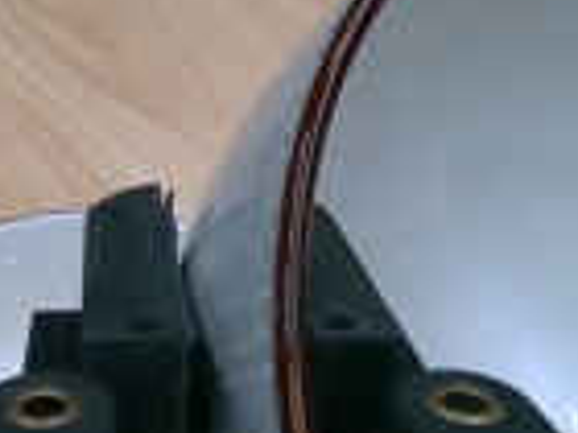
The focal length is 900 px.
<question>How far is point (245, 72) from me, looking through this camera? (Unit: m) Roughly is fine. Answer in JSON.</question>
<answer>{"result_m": 0.38}</answer>
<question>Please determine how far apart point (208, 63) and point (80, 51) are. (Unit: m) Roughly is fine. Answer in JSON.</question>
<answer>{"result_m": 0.06}</answer>
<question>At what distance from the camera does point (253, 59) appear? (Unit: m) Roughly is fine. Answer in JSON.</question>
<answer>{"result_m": 0.39}</answer>
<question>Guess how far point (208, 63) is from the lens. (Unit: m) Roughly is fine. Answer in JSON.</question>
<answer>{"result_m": 0.38}</answer>
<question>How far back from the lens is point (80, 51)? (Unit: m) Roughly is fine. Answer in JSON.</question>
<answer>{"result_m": 0.38}</answer>
